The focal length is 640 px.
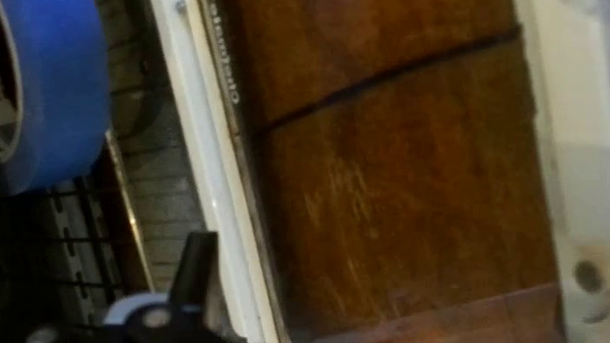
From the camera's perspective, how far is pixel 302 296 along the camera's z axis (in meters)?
0.283

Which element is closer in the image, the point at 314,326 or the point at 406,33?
the point at 406,33

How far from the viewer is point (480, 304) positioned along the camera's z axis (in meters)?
0.230

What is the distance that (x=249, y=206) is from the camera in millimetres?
263

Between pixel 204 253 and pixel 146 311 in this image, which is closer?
pixel 146 311

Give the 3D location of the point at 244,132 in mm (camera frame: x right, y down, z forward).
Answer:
(-25, -16, 269)

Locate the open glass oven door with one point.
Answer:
(394, 217)

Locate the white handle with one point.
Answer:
(578, 96)

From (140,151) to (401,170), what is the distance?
130mm

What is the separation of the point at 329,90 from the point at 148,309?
149 mm

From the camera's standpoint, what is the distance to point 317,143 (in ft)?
0.845

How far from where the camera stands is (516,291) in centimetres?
22.0

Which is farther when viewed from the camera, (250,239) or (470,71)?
(250,239)

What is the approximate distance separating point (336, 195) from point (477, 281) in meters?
0.063

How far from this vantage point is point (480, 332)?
233mm

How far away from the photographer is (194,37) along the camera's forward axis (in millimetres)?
250

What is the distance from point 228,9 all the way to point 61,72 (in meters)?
0.087

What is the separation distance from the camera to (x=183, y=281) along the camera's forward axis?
0.421 ft

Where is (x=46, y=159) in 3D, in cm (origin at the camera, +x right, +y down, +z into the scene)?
(-9.0, -0.4, 22.0)
